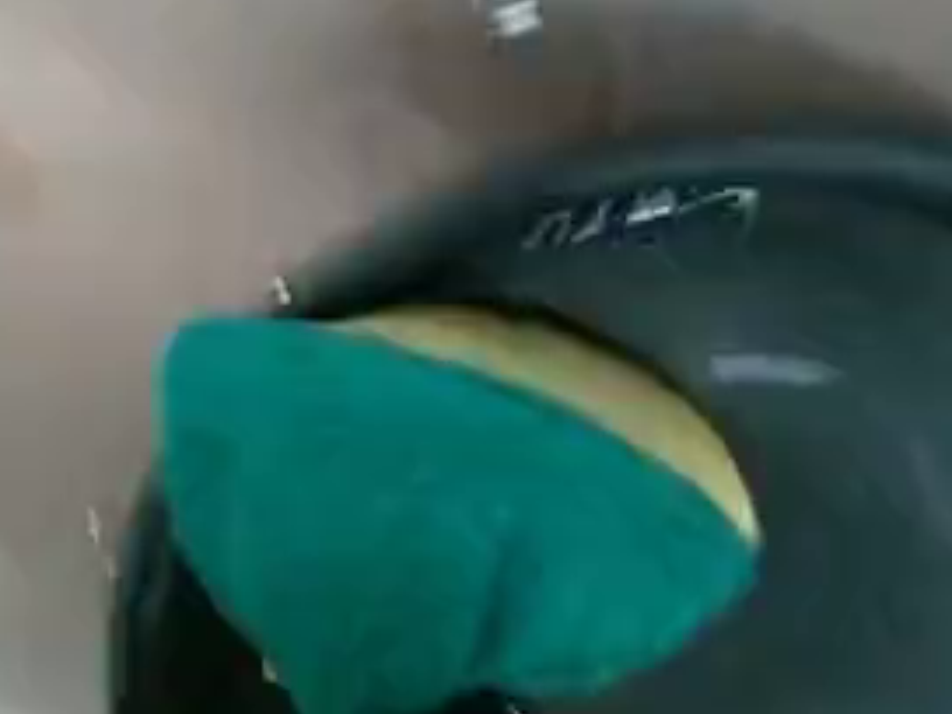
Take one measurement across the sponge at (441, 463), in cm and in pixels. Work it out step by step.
Real size ≈ 4.3 cm
Edge pixels: (383, 316), (532, 693)
Size in the image = √((532 - 383)² + (693 - 316)²) = 405 px
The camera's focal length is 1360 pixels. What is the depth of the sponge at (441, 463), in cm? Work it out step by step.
Distance from the camera = focal length × real size / size in the image = 1360 × 4.3 / 405 = 14.4 cm
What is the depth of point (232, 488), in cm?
13.9
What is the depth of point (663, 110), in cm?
16.2
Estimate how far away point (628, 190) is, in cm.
15.2
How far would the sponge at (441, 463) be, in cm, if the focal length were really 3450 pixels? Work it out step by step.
Distance from the camera = focal length × real size / size in the image = 3450 × 4.3 / 405 = 36.6 cm
